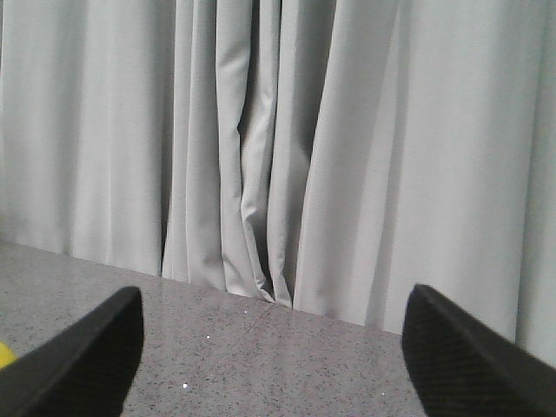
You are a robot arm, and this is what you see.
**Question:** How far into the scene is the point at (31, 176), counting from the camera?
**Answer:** about 764 mm

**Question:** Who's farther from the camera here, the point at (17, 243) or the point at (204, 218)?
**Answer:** the point at (17, 243)

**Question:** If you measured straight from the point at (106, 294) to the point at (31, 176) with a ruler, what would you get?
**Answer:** about 299 mm

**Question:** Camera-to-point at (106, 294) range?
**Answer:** about 618 mm

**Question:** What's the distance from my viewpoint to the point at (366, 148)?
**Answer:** about 590 mm

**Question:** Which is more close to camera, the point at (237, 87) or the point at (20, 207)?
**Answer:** the point at (237, 87)

